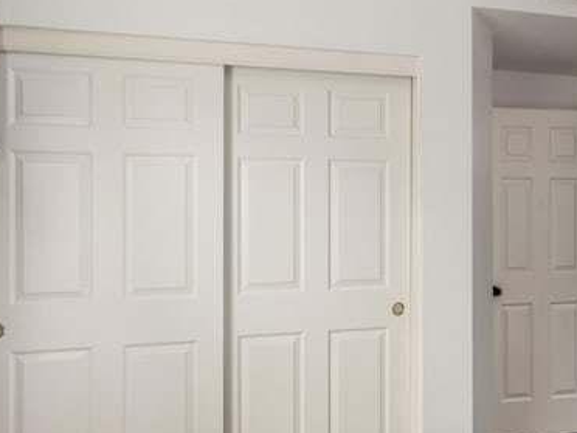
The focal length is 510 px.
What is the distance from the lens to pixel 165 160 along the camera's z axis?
218 cm

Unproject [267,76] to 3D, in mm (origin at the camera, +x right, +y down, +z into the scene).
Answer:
(-88, -621, 2299)

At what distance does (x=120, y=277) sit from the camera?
2.14 meters

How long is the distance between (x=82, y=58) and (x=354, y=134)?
1180 millimetres

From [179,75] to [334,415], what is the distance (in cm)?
165

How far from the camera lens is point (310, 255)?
2.29 m

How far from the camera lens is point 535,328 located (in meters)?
3.03

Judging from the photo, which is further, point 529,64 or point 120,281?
point 529,64

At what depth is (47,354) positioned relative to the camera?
2.08 metres

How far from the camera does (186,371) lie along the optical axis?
217 centimetres

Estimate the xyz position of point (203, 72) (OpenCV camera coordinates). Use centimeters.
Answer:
(-35, -61, 221)

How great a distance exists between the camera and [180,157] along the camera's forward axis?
86.2 inches

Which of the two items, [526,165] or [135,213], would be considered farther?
[526,165]

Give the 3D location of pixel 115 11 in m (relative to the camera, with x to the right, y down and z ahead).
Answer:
(-0.68, -0.81, 2.10)

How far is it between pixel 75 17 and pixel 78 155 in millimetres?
537

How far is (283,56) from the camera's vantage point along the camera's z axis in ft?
7.25

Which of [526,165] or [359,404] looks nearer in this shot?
[359,404]

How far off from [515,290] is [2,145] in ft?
9.14

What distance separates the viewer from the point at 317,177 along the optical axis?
2.31 m

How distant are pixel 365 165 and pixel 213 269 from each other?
0.83 meters

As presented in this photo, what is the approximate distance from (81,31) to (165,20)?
1.06 ft
